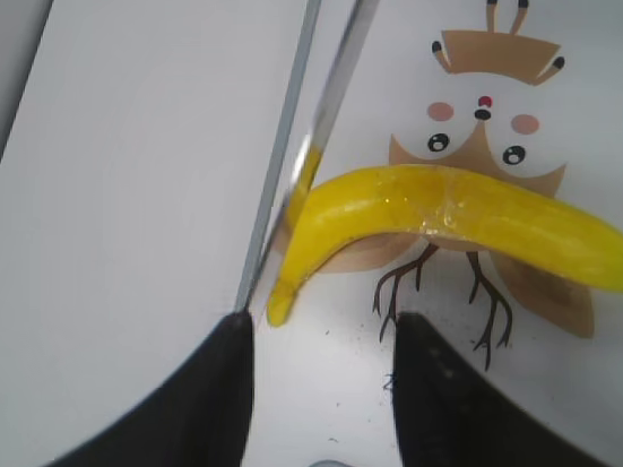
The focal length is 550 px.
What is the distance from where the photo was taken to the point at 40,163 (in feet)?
1.196

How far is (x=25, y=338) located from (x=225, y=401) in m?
0.311

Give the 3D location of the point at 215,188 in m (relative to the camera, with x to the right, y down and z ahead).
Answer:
(-0.058, -0.027, 0.333)

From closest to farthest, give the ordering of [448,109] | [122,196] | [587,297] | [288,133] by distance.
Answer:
1. [587,297]
2. [448,109]
3. [288,133]
4. [122,196]

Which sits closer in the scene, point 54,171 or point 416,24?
point 416,24

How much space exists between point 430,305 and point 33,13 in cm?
32.4

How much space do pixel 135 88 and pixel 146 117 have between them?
0.021 m

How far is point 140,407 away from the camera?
8.3 centimetres

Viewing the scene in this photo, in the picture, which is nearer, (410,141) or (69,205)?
(410,141)

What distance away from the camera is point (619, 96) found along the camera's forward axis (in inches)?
11.13

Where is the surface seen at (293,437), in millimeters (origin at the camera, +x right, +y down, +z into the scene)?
(-10, 109, 303)

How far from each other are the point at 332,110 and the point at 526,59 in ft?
0.351

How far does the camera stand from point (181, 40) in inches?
13.66

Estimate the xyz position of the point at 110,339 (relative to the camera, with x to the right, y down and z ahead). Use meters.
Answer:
(-0.122, 0.064, 0.341)

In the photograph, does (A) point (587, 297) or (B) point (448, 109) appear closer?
(A) point (587, 297)

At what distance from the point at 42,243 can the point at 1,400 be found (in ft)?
0.330

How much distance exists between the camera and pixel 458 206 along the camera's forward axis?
263 millimetres

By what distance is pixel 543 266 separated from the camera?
0.258 metres

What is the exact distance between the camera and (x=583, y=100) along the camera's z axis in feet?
0.939

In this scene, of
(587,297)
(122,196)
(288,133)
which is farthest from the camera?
(122,196)

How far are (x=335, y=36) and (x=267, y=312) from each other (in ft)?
0.535

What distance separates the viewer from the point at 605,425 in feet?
0.885

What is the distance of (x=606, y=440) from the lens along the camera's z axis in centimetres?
26.9
